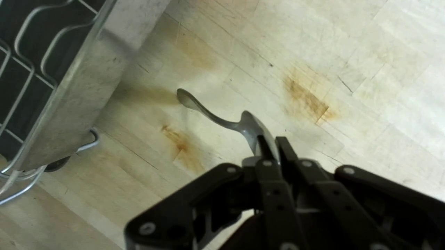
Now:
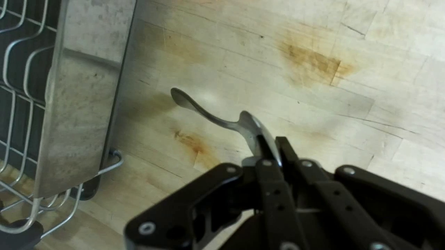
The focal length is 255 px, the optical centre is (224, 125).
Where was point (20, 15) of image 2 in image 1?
out of view
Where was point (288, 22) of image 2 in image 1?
[297, 60]
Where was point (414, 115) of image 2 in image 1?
[368, 164]
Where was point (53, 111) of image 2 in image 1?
[68, 89]
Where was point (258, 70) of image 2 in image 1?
[259, 93]
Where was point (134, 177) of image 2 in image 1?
[104, 158]
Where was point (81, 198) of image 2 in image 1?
[44, 171]
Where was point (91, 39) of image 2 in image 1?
[126, 25]
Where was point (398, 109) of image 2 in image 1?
[359, 157]
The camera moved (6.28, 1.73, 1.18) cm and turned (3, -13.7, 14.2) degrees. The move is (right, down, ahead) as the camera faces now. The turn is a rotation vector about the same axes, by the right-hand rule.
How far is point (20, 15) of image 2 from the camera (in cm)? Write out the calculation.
In image 1: out of view, so can't triangulate
Estimated depth: about 28.4 cm
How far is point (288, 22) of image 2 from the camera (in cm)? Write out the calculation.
In image 1: (297, 60)
Lens distortion: small
With the camera's turn undone = (297, 60) rotated by (-3, 13.7, -14.2) degrees = (348, 43)
Disparity in x = 348 - 288 = 60 px
Pixels from centre = 348 - 224 = 124 px
Depth = (focal length * move right - pixels from centre * move ahead) / disparity = (255 * 6.28 - 124 * 1.18) / 60 = (1601.4 - 146.32) / 60 = 1455.08 / 60 = 24.3 cm
